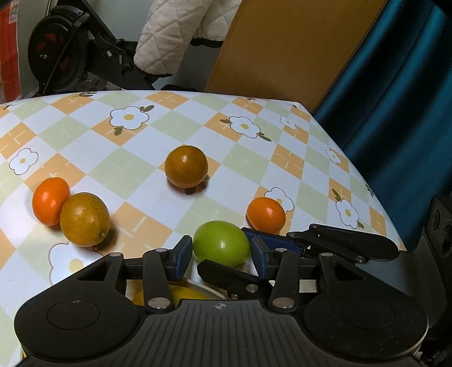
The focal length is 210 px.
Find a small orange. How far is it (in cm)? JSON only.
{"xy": [265, 214], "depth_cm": 20.4}
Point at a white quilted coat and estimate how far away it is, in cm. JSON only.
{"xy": [173, 22], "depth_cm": 45.8}
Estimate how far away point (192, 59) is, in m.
0.913
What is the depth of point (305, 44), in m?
0.400
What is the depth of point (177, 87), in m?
1.071
